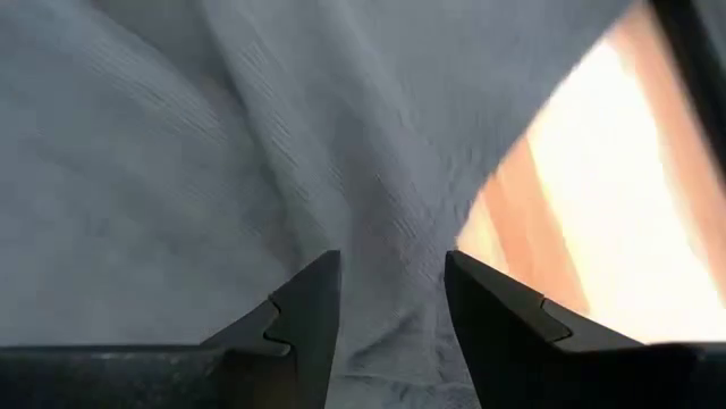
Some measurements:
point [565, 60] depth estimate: 0.18 metres
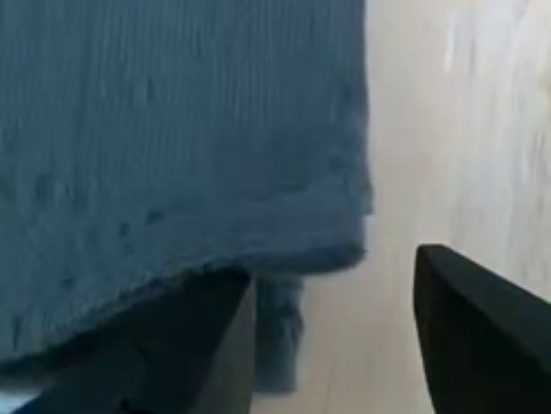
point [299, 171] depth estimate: 0.13 metres
